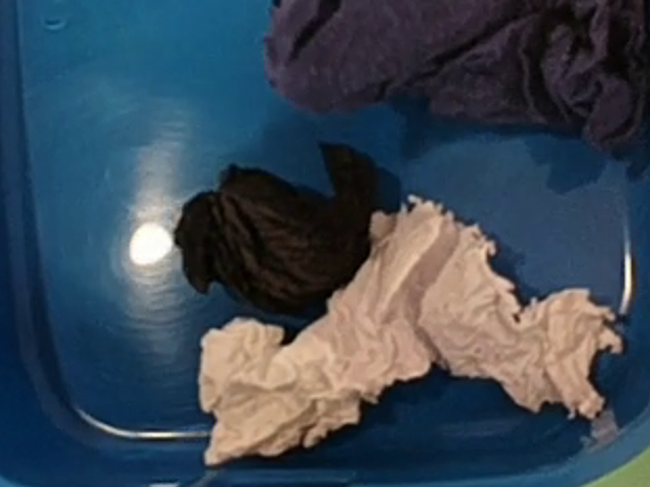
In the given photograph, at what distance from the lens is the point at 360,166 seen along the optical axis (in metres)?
0.107

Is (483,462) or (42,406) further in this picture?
(42,406)

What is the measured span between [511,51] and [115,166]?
6.6cm

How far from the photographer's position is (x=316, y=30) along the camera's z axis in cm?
10.9

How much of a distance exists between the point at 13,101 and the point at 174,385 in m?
0.059

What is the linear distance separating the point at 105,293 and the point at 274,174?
0.034m

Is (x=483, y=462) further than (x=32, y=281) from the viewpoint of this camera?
No

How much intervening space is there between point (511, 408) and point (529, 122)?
0.138ft

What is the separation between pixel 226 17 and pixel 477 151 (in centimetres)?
4.7

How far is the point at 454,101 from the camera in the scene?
106mm

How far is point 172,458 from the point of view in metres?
0.102

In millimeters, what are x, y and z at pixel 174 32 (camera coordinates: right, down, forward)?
(-25, -36, 115)

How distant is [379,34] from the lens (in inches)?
4.15

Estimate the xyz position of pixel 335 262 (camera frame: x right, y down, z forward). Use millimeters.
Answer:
(2, 3, 103)

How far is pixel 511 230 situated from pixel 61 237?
0.241 feet

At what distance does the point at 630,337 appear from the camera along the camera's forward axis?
93 millimetres

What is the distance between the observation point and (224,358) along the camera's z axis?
0.104 meters

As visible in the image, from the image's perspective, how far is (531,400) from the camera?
0.313ft

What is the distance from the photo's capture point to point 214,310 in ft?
0.358

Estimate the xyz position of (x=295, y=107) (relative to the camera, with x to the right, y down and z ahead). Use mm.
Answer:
(-4, -21, 107)

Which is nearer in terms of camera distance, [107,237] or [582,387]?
[582,387]
